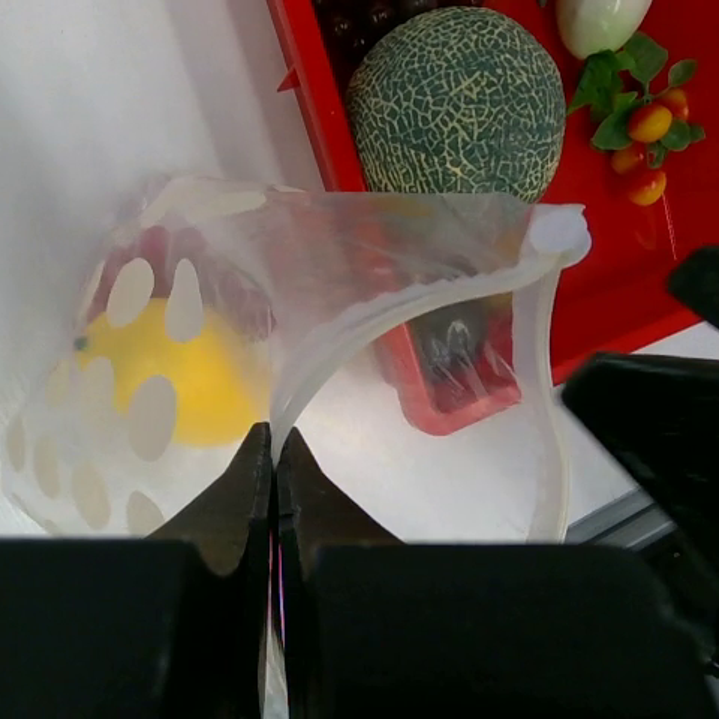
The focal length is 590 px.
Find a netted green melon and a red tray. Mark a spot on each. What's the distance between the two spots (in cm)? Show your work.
Netted green melon: pixel (456, 101), depth: about 26.3 cm
Red tray: pixel (611, 306), depth: about 40.6 cm
Offset in the image plane: about 17.0 cm
Depth offset = 40.6 - 26.3 = 14.3 cm
Straight-line distance = sqrt(offset in the image plane^2 + depth offset^2) = sqrt(17.0^2 + 14.3^2) = 22.2 cm
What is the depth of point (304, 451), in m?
0.124
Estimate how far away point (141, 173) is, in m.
0.347
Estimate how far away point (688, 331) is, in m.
0.459
